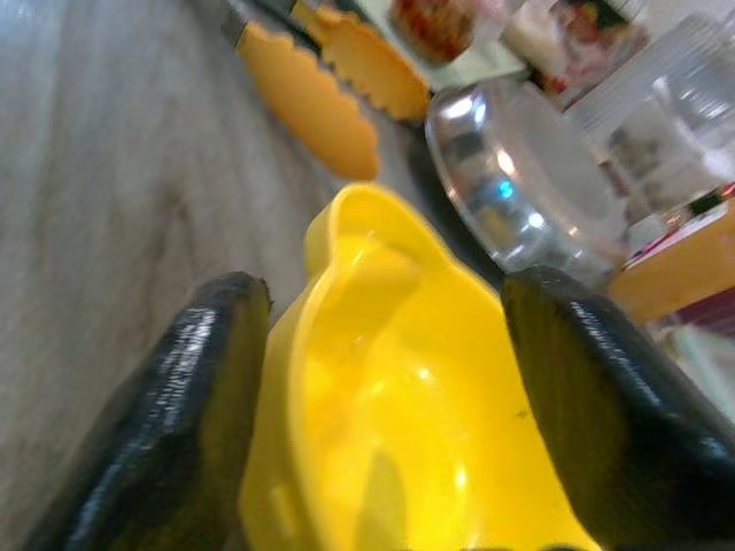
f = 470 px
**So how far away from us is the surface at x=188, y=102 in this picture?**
17.9 cm

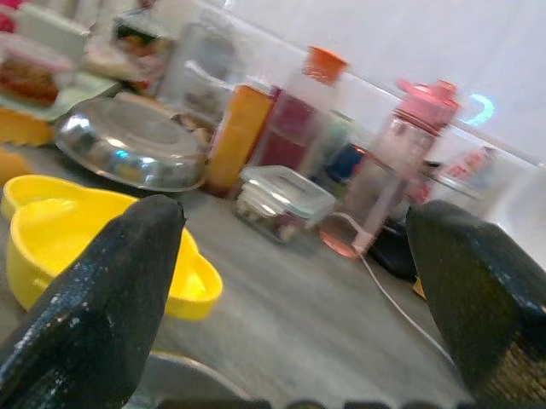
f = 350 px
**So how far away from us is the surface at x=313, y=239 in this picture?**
49.9 cm

